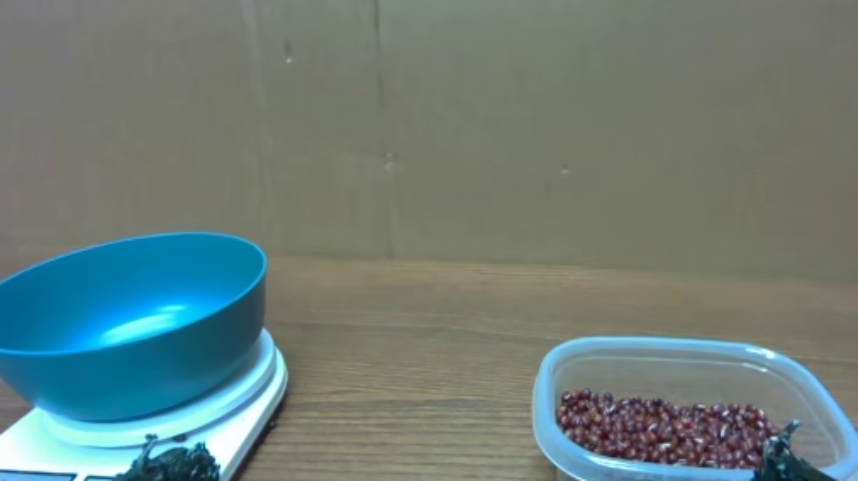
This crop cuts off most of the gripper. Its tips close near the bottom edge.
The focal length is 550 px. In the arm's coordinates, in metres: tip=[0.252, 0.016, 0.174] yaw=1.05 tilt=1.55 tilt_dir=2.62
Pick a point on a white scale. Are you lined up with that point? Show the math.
White scale: pixel (51, 468)
Spot straight below the gripper: below the picture
Offset right in the picture ≈ -0.249 m
Offset up in the picture ≈ 0.164 m
Picture right, in the arm's axes = (cos(yaw), sin(yaw)) = (cos(1.05), sin(1.05)) = (0.498, 0.867)
Picture up, in the arm's axes = (-sin(yaw), cos(yaw)) = (-0.867, 0.498)
Move = offset right × picture right + offset up × picture up = -0.249 × (0.498, 0.867) + 0.164 × (-0.867, 0.498) = (-0.266, -0.134) m
New position = tip + move = (0.252, 0.016) + (-0.266, -0.134) = (-0.014, -0.118) m
Length of the move = √((-0.266)² + (-0.134)²) = 0.298 m
Lined up (within 0.02 m)? 0.298 ≥ 0.02, so no
